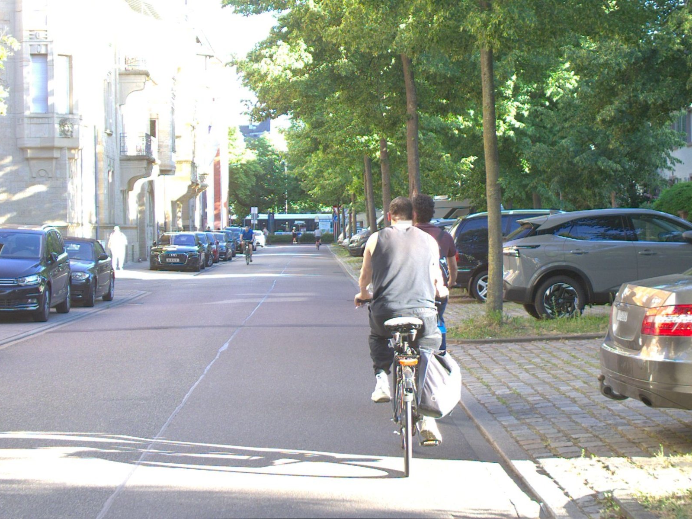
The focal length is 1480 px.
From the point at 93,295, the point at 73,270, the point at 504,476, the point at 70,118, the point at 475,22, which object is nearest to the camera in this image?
the point at 504,476

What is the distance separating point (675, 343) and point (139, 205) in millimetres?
55028

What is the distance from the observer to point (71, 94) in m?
49.5

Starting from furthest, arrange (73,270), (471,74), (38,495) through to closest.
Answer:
(471,74) > (73,270) > (38,495)

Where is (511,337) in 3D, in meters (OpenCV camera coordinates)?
(2.04, 0.95, 18.28)

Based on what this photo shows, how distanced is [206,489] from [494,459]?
2.09 m

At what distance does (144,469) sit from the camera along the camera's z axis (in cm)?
942

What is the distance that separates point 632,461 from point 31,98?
4273cm

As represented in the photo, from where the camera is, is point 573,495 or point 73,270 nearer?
point 573,495

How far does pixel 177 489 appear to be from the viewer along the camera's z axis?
28.3ft

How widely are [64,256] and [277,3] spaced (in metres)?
8.49

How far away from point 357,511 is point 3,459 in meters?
3.04

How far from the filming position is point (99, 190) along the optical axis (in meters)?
54.3

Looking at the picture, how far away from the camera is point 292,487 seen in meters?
8.65

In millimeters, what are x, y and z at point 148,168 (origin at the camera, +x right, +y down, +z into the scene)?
(-8197, -3762, 61338)

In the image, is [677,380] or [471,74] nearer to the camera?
[677,380]

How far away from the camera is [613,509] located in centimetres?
789

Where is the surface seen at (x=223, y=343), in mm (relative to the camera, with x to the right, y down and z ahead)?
(-1525, 1041, 18500)

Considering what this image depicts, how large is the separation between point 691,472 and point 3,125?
1335 inches

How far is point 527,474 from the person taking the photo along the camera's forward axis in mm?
9259

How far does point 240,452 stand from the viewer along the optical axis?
9.98 m

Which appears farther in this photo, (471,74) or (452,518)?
(471,74)

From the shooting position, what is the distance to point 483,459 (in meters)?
9.73
